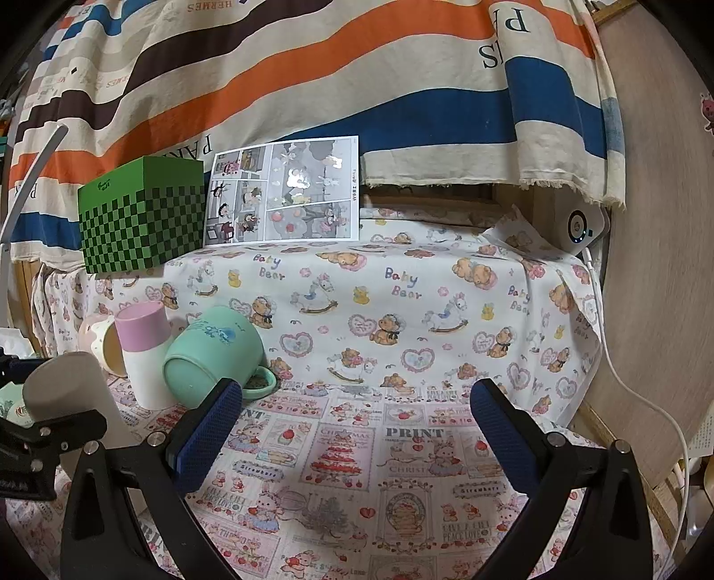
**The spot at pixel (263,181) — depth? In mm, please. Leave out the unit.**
345

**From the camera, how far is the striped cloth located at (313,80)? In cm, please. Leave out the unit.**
29.9

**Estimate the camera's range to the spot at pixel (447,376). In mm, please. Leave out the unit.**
292

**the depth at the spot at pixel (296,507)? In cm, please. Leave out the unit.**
15.2

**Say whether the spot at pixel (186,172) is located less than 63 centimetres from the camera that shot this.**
yes

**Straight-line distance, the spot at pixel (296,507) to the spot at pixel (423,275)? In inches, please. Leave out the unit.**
8.8

